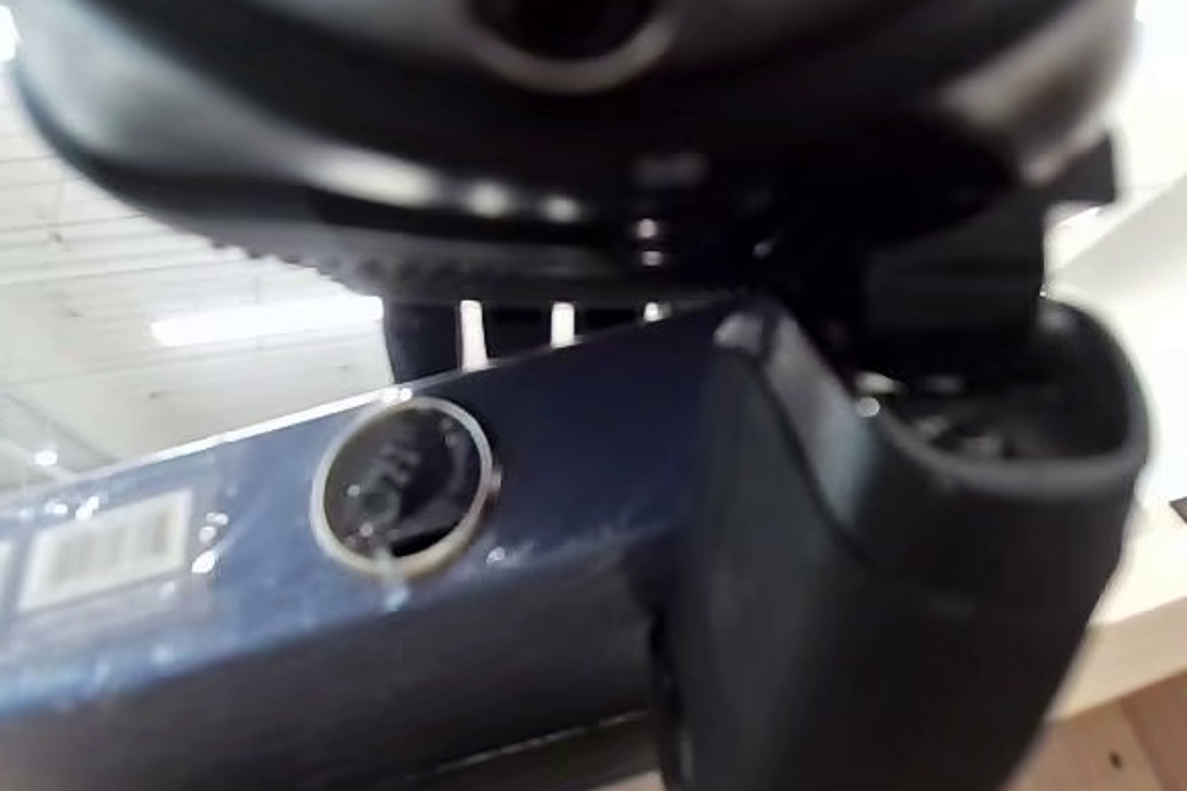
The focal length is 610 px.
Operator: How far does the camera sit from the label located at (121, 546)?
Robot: Around 7.5 cm.
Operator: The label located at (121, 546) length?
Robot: Around 2.0 cm.
